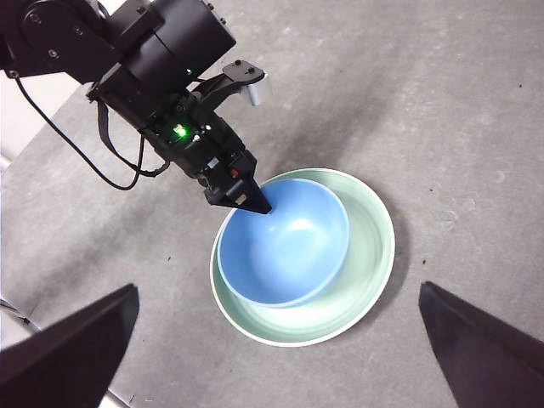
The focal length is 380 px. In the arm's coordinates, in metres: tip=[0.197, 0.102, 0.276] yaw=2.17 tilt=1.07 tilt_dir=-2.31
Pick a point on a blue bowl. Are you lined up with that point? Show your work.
Blue bowl: at (278, 257)
Going straight down, the gripper lands: below the image
Gap right in the image ≈ -0.094 m
Gap up in the image ≈ 0.153 m
Image right, in the arm's axes = (cos(yaw), sin(yaw)) = (cos(2.17), sin(2.17)) = (-0.564, 0.826)
Image up, in the arm's axes = (-sin(yaw), cos(yaw)) = (-0.826, -0.564)
Move = gap right × image right + gap up × image up = -0.094 × (-0.564, 0.826) + 0.153 × (-0.826, -0.564) = (-0.073, -0.164) m
Target = tip + move = (0.197, 0.102) + (-0.073, -0.164) = (0.124, -0.062) m
Length of the move = √((-0.073)² + (-0.164)²) = 0.180 m
Lined up (within 0.02 m)? 0.180 ≥ 0.02, so no
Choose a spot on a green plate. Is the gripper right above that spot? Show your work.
Green plate: at (312, 322)
Going straight down, the gripper lands: below the image
Gap right in the image ≈ -0.065 m
Gap up in the image ≈ 0.083 m
Image right, in the arm's axes = (cos(yaw), sin(yaw)) = (cos(2.17), sin(2.17)) = (-0.564, 0.826)
Image up, in the arm's axes = (-sin(yaw), cos(yaw)) = (-0.826, -0.564)
Move = gap right × image right + gap up × image up = -0.065 × (-0.564, 0.826) + 0.083 × (-0.826, -0.564) = (-0.032, -0.101) m
Target = tip + move = (0.197, 0.102) + (-0.032, -0.101) = (0.165, 0.001) m
Length of the move = √((-0.032)² + (-0.101)²) = 0.106 m
Lined up (within 0.02 m)? 0.106 ≥ 0.02, so no
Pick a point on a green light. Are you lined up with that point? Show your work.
Green light: at (180, 131)
Going straight down, the gripper lands: below the image
Gap right in the image ≈ -0.111 m
Gap up in the image ≈ 0.183 m
Image right, in the arm's axes = (cos(yaw), sin(yaw)) = (cos(2.17), sin(2.17)) = (-0.564, 0.826)
Image up, in the arm's axes = (-sin(yaw), cos(yaw)) = (-0.826, -0.564)
Move = gap right × image right + gap up × image up = -0.111 × (-0.564, 0.826) + 0.183 × (-0.826, -0.564) = (-0.089, -0.195) m
Target = tip + move = (0.197, 0.102) + (-0.089, -0.195) = (0.108, -0.093) m
Length of the move = √((-0.089)² + (-0.195)²) = 0.214 m
Lined up (within 0.02 m)? 0.214 ≥ 0.02, so no
